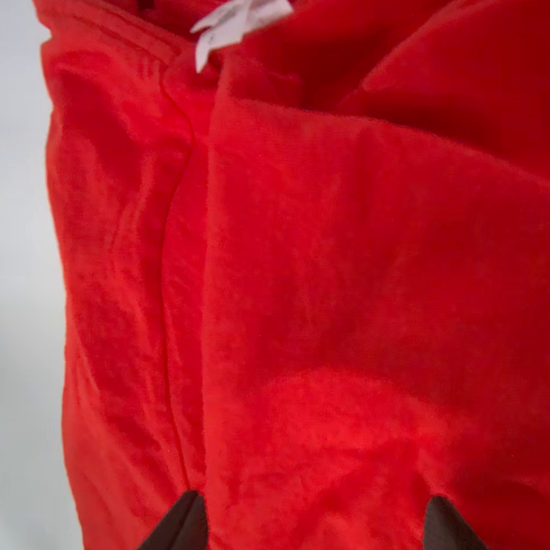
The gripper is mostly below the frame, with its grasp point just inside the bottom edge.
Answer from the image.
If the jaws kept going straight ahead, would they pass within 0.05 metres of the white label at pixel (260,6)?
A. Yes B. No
B.
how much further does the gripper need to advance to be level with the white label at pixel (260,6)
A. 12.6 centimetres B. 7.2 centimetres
B.
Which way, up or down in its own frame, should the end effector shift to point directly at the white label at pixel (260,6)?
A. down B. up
B.
